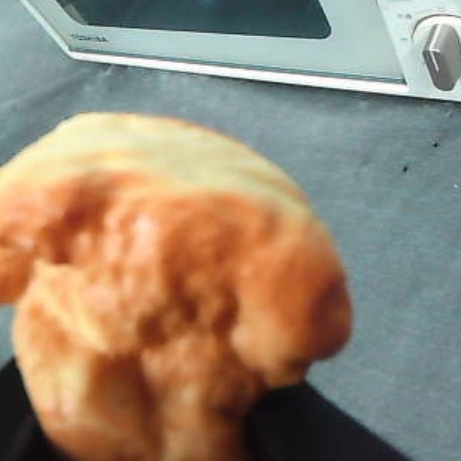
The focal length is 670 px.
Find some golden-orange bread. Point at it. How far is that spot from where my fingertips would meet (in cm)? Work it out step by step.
Where the fingertips would meet: pixel (147, 319), depth ≈ 12.3 cm
Golden-orange bread: pixel (167, 267), depth ≈ 7.4 cm
Forward = object depth - fingertip depth = 7.4 - 12.3 = -4.9 cm
Right of the fingertips ≈ 0.2 cm
Down from the fingertips ≈ -1.8 cm
Total distance = sqrt(forward^2 + right^2 + down^2) = sqrt((-4.9)^2 + 0.2^2 + (-1.8)^2) = 5.2 cm
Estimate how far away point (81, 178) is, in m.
0.08
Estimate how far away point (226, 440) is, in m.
0.08
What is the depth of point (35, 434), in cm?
7.9
